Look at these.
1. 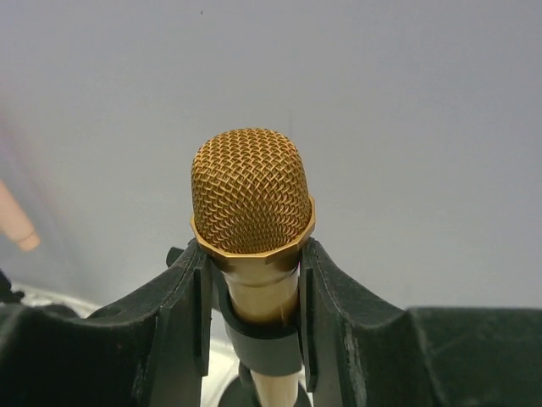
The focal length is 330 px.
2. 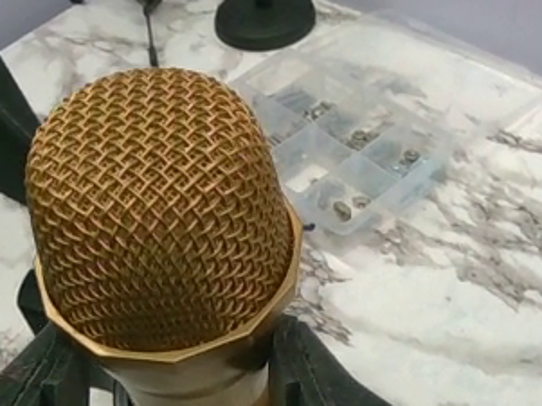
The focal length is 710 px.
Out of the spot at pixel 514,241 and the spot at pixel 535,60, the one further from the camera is the spot at pixel 535,60.
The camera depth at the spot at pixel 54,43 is 31.5 in.
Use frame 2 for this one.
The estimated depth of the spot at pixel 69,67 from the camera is 30.2 in.
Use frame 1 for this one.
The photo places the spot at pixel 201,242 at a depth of 4.7 in.
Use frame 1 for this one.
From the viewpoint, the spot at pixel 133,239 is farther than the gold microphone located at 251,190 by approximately 11.6 in.
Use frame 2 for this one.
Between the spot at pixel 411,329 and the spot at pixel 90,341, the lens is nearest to the spot at pixel 90,341.
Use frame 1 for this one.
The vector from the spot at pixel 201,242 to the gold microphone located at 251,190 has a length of 1.1 in.
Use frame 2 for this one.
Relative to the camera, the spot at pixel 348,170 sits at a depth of 22.8 in.
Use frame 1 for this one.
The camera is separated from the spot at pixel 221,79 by 9.5 in.
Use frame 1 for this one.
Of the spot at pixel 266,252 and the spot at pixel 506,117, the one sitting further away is the spot at pixel 506,117.
